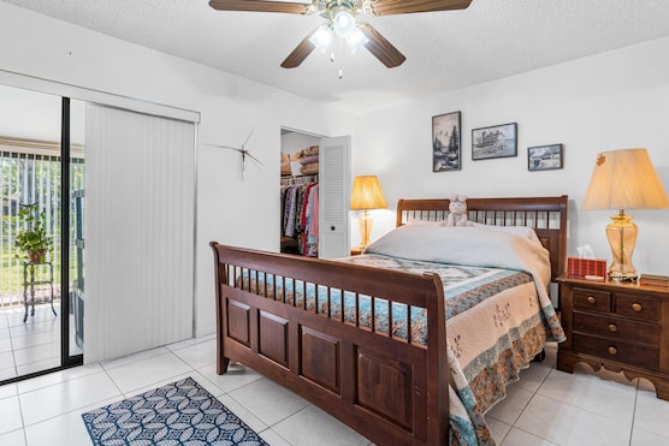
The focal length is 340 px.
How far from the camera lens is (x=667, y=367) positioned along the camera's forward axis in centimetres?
211

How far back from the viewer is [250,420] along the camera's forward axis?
1.94 meters

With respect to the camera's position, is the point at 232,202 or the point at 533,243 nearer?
the point at 533,243

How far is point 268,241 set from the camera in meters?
3.73

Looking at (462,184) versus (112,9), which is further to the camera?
(462,184)

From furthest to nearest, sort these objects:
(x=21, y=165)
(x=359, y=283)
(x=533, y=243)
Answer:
(x=21, y=165) > (x=533, y=243) > (x=359, y=283)

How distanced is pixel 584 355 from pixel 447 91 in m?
2.77

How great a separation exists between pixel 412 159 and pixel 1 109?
383 cm

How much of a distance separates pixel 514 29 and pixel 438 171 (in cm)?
160

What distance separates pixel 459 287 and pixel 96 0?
9.43 feet

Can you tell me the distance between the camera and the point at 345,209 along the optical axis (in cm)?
413

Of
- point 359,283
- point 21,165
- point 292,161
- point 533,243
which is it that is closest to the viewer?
point 359,283

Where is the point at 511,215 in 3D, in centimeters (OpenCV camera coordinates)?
(172, -7, 330)

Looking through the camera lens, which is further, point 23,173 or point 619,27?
point 23,173

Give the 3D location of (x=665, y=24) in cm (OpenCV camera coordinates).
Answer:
(235, -141, 239)

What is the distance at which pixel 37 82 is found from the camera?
2.30 meters

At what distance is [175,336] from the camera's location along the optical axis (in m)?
3.07

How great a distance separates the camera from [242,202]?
3.48m

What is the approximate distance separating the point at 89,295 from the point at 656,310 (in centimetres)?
393

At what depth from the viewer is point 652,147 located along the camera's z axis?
2634mm

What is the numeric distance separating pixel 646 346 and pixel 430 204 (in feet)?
6.87

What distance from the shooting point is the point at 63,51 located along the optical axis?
94.2 inches

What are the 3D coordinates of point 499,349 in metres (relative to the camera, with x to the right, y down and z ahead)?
(0.88, 0.67, 1.83)
